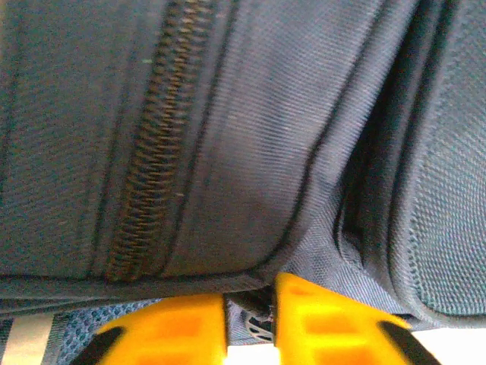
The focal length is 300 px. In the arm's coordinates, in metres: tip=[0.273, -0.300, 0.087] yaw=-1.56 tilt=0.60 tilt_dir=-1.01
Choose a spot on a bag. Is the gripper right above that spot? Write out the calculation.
Bag: pixel (266, 137)
Going straight down, the gripper lands at: (251, 291)
Error right in the picture: about -0.004 m
Error up in the picture: about 0.048 m
Picture right, in the arm's axes = (cos(yaw), sin(yaw)) = (cos(-1.56), sin(-1.56)) = (0.011, -1.000)
Picture up, in the arm's axes = (-sin(yaw), cos(yaw)) = (1.000, 0.011)
Move = error right * picture right + error up * picture up = -0.004 * (0.011, -1.000) + 0.048 * (1.000, 0.011) = (0.048, 0.005) m
Target = tip + move = (0.273, -0.300) + (0.048, 0.005) = (0.321, -0.295) m
Distance to move = sqrt(0.048^2 + 0.005^2) = 0.048 m
Lined up (within 0.02 m)? 0.048 >= 0.02, so no
